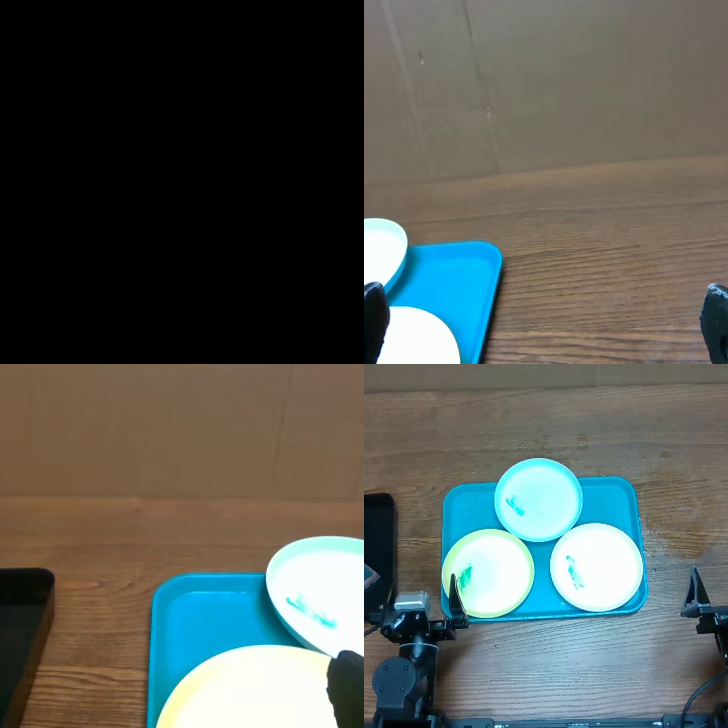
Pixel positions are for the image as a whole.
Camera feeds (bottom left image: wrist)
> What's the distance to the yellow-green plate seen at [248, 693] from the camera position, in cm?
I'd say 27.8cm.
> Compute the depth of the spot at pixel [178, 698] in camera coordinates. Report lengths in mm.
It's roughly 253mm from the lens.
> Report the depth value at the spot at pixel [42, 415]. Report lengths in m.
About 0.560m from the camera.
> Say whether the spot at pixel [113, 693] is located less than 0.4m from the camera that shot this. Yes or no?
Yes.
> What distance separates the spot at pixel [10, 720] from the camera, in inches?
Roughly 9.0in.
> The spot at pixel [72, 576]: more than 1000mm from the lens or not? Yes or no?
No.
